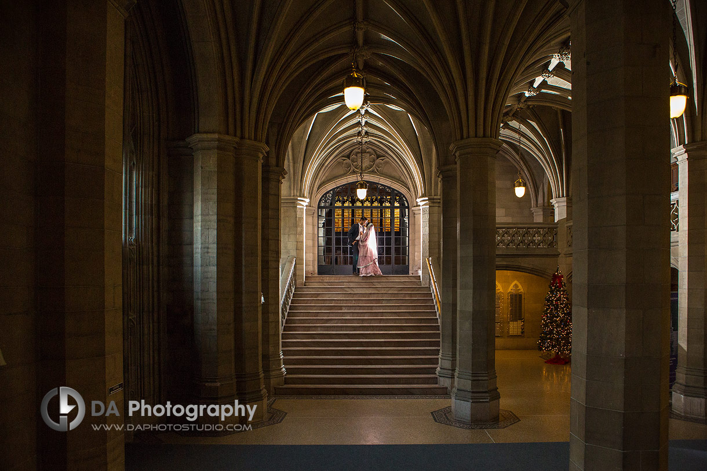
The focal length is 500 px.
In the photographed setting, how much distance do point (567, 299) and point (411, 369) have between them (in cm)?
633

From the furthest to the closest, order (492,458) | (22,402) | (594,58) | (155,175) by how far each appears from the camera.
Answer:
(155,175) > (492,458) > (594,58) > (22,402)

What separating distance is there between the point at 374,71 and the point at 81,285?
1017 cm

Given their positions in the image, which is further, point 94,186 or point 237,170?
point 237,170

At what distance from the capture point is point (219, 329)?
8.42 m

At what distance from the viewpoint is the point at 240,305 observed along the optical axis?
8.95 metres

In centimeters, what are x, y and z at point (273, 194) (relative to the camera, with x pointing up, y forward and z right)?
(97, 1193, -188)

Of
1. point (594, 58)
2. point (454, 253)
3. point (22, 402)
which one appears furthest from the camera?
point (454, 253)

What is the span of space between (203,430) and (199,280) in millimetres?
2538

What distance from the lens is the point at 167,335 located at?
348 inches

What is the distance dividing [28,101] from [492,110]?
782cm

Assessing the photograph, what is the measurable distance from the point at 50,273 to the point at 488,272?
7.19 metres

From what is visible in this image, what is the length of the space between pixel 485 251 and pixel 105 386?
6.88 meters

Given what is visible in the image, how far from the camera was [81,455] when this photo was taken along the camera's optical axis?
3.83 meters

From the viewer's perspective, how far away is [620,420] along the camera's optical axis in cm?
420

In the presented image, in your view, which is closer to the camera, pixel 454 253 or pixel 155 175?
pixel 155 175

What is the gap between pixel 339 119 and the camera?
17391 mm

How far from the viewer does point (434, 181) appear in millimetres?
18672

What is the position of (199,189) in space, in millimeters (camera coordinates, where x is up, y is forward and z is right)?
(777, 8453, -2588)

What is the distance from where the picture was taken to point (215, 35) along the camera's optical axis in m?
8.02

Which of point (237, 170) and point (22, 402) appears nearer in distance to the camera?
point (22, 402)

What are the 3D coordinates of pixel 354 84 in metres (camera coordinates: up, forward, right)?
(2.12, 7.09, 0.02)

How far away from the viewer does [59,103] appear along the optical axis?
12.6 feet
